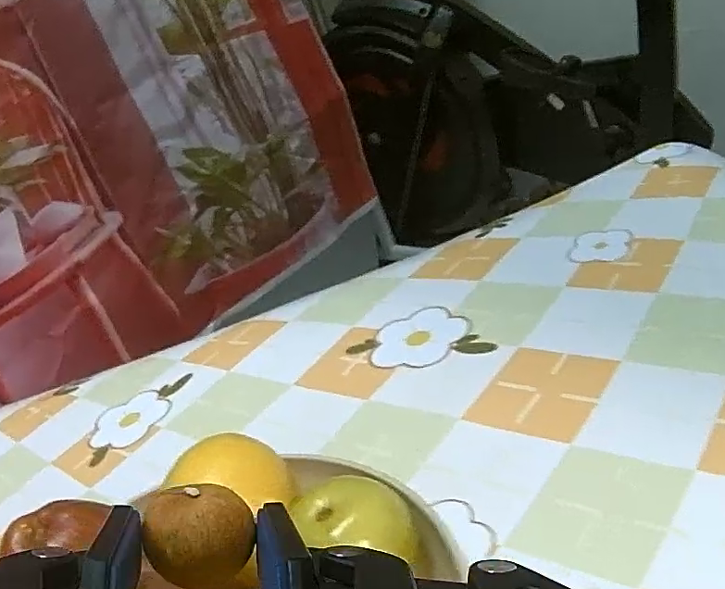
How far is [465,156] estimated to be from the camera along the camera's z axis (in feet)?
4.18

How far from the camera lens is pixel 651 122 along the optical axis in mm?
991

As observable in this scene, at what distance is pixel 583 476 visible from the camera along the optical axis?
24.7 cm

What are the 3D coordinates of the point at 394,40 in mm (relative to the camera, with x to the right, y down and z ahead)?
(75, -458, 1199)

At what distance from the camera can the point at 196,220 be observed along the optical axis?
107.0cm

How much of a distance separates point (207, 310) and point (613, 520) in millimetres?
943

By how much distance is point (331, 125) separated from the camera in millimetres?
1243

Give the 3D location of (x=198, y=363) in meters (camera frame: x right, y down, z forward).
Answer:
(-0.103, 0.044, 0.427)

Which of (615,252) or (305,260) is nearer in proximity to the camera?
(615,252)

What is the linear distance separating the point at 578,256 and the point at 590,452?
154mm

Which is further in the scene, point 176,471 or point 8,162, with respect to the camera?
point 8,162

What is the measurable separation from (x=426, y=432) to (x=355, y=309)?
0.14 m

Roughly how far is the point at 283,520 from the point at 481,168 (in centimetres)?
120.7

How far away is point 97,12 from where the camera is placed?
911mm

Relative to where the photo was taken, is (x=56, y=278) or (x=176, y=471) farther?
(x=56, y=278)

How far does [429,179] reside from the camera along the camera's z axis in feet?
4.46

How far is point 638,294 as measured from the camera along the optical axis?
33.4cm

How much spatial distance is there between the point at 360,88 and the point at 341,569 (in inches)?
50.75

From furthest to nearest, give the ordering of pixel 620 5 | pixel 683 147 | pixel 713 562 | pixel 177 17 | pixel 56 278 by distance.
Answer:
1. pixel 620 5
2. pixel 177 17
3. pixel 56 278
4. pixel 683 147
5. pixel 713 562

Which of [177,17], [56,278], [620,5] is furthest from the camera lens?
[620,5]

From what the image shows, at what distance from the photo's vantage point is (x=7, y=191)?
845mm

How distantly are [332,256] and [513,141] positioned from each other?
39.9 cm

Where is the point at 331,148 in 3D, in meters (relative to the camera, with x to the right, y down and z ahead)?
(-0.051, -0.266, 1.247)
